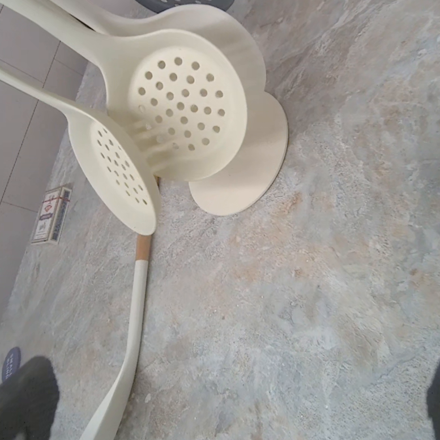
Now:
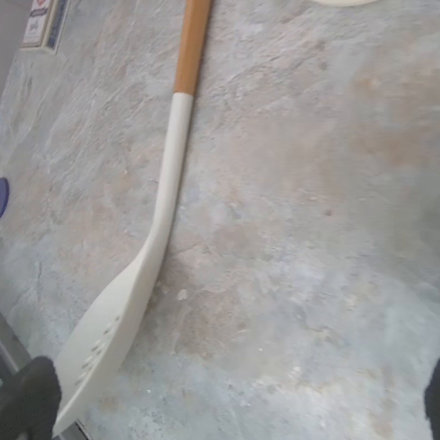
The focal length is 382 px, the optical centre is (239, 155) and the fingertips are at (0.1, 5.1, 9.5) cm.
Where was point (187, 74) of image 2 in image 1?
[143, 247]
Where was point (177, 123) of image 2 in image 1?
[138, 280]
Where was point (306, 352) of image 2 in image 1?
[218, 410]
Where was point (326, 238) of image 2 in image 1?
[223, 333]
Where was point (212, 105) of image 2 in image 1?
[159, 264]
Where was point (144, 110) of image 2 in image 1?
[119, 274]
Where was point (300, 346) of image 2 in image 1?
[215, 407]
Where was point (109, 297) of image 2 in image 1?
[98, 413]
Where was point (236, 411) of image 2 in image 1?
out of view
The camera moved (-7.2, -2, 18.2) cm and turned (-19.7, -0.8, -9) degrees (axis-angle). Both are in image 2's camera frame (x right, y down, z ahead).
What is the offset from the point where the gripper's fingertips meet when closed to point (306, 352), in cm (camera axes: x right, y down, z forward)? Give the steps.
In image 1: (218, 410)
Lens distortion: small, but non-square pixels can throw off triangulation
Depth ≈ 20.4 cm
Right of the camera ≈ 3.6 cm
Down from the camera ≈ 9.8 cm
From the fingertips = (right, down, depth) − fingertips = (3.6, 9.8, 20.4) − (0.1, 5.1, 9.5) = (3.5, 4.7, 10.9) cm
Between the fingers? no
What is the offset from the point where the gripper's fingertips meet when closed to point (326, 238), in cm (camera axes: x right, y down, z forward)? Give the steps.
In image 1: (223, 333)
Lens distortion: small
Without the rotation = (223, 333) rotated by (19.7, 0.8, 9) degrees = (214, 187)
Disparity in x = 214 − 326 = -112 px
Pixels from centre = 214 − 239 = -25 px
Depth = (focal length × move right − pixels from centre × move ahead) / disparity = (382 × (-7.2) − (-25) × 18.2) / (-112) = (-2750.4 − (-455)) / (-112) = -2295.4 / (-112) = 20.5 cm
Right of the camera ≈ 4.7 cm
Down from the camera ≈ 4.1 cm
From the fingertips = (right, down, depth) − fingertips = (4.7, 4.1, 20.5) − (0.1, 5.1, 9.5) = (4.6, -1.0, 11.0) cm
Between the fingers? no
